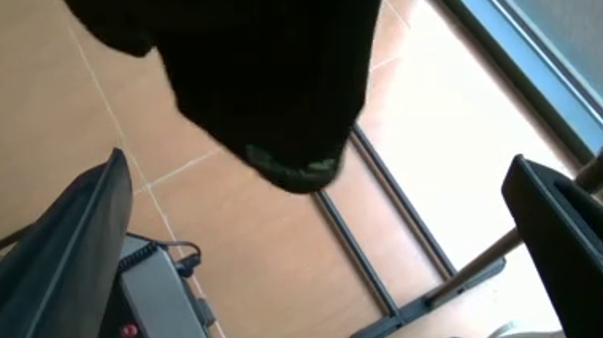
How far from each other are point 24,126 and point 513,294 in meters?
1.27

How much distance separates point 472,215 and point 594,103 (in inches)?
16.95

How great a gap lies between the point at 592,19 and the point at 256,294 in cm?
104.2

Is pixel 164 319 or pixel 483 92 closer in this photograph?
pixel 164 319

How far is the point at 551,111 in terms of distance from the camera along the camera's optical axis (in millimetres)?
1302

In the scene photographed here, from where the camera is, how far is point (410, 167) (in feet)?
4.16

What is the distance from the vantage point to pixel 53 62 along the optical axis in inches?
54.67

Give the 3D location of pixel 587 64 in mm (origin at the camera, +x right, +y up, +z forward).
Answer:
(733, 266, 1354)

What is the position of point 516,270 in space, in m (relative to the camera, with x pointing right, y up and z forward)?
(0.486, -0.232, 1.166)

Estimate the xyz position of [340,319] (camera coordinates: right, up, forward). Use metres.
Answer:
(0.086, -0.338, 1.132)

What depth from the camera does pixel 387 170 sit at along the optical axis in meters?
1.26

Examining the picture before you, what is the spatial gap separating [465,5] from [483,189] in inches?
19.77

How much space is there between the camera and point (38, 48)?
4.616ft

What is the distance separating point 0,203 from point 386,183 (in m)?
0.96

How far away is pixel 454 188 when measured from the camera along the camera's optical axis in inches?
49.02

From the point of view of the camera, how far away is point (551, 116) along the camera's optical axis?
1305mm

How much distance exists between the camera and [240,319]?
1135 mm

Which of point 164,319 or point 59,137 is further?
point 59,137

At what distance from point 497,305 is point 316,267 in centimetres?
41.0

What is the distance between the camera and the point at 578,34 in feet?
4.42
